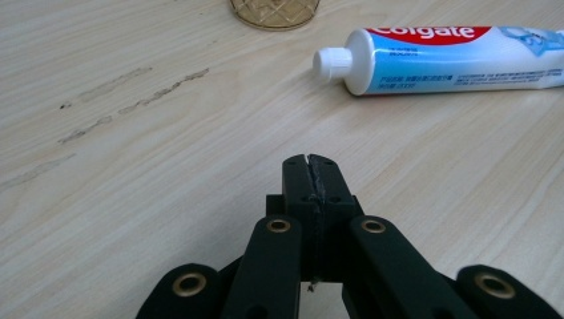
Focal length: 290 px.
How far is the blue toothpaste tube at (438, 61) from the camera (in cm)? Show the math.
Actual size ≈ 3.8 cm
Edge pixels: (438, 26), (439, 90)
Size in pixels = sqrt((439 - 438)^2 + (90 - 26)^2) = 64 px
Distance = focal length * actual size / size in pixels = 290 * 3.8 / 64 = 17.2 cm
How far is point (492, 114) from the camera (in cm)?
18.4
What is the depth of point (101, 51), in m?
0.19
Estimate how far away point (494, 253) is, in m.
0.14
